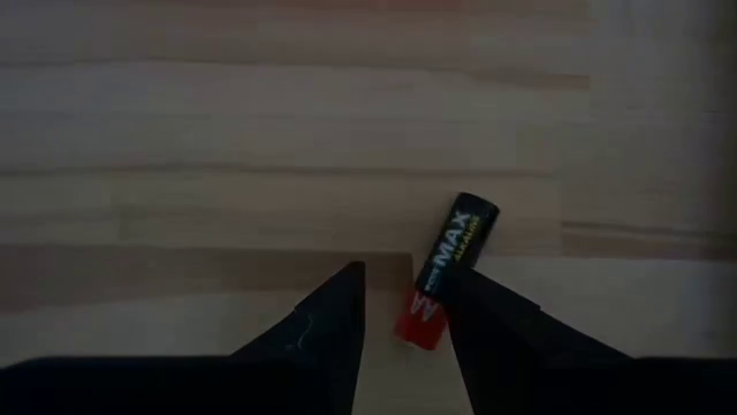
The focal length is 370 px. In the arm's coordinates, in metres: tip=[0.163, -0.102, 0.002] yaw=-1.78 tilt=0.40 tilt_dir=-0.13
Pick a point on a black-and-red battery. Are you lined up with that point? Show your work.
Black-and-red battery: at (460, 256)
Spot straight below the gripper: (405, 266)
Gap right in the image ~ 0.015 m
Gap up in the image ~ 0.004 m
Image right, in the arm's axes = (cos(yaw), sin(yaw)) = (cos(-1.78), sin(-1.78)) = (-0.208, -0.978)
Image up, in the arm's axes = (-sin(yaw), cos(yaw)) = (0.978, -0.208)
Move = gap right * image right + gap up * image up = 0.015 * (-0.208, -0.978) + 0.004 * (0.978, -0.208) = (0.001, -0.016) m
New position = tip + move = (0.163, -0.102) + (0.001, -0.016) = (0.164, -0.118) m
Distance to move = sqrt(0.001**2 + (-0.016)**2) = 0.016 m
Lined up (within 0.02 m)? 0.016 < 0.02, so yes
